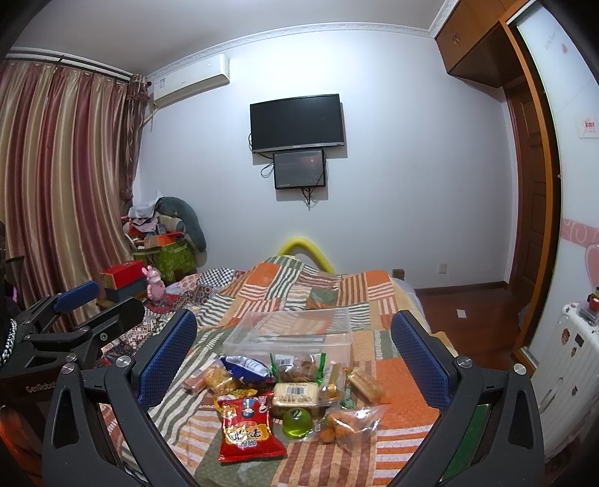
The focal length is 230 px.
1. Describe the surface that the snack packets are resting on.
They are on a bed covered with a multicoloured patchwork-style spread.
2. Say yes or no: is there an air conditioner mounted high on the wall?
Yes, a white air conditioner is mounted high on the wall.
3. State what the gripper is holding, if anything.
Nothing
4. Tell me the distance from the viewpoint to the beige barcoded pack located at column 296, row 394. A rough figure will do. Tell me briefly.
12 inches, roughly.
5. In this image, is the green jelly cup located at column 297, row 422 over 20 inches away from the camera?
No
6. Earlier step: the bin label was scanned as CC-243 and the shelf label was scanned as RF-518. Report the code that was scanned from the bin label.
CC-243
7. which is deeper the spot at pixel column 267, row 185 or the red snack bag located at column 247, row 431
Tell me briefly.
I'd go with the spot at pixel column 267, row 185.
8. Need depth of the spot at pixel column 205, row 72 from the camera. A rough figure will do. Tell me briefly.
60 inches from the camera.
